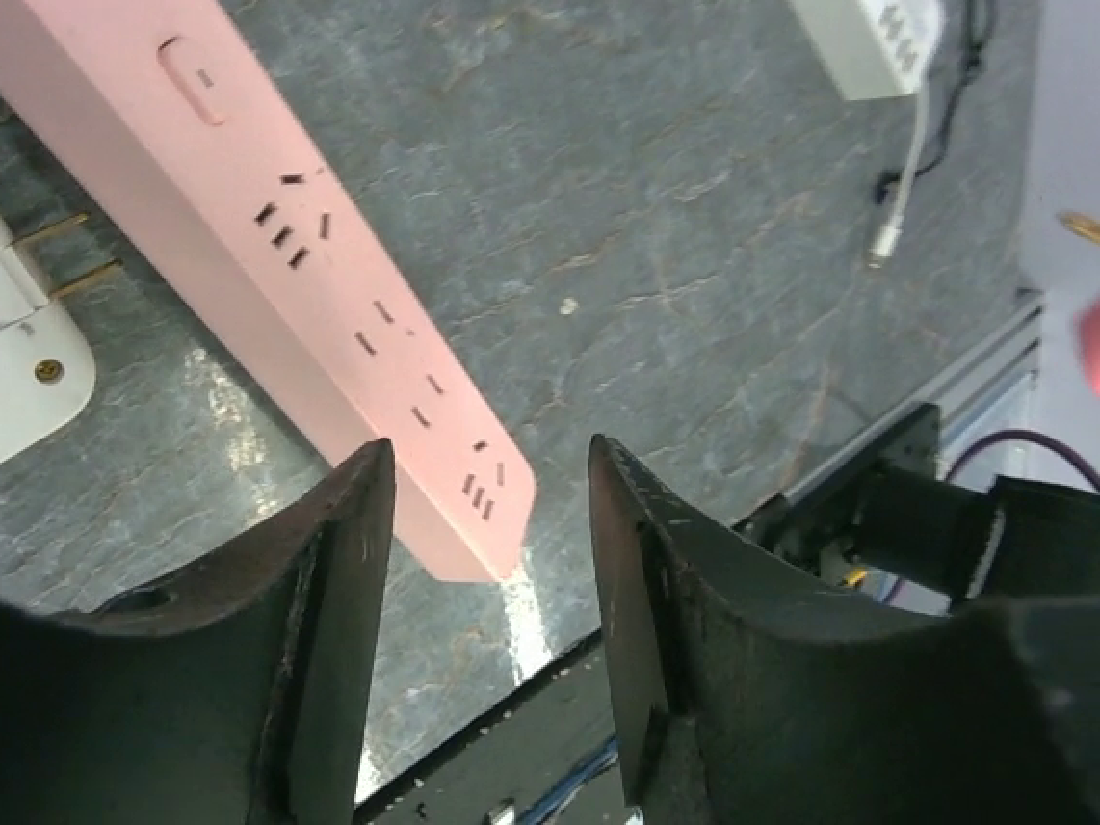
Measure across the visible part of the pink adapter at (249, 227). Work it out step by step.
Actual size ≈ 4.8 cm
Edge pixels: (177, 292), (325, 160)
Size in pixels = √((325 − 177)² + (292 − 160)²) = 198 px
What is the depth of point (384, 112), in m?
0.223
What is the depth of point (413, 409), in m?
0.207
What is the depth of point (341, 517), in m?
0.102
